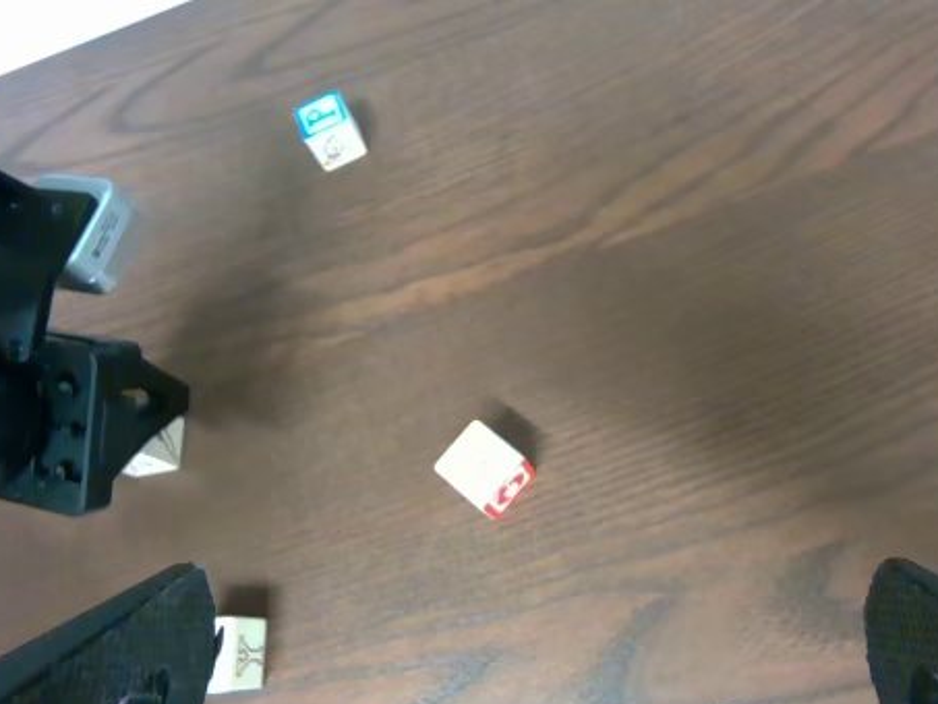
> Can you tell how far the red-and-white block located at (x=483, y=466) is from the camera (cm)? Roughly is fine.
About 30 centimetres.
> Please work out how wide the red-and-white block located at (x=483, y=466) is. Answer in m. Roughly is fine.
About 0.04 metres.
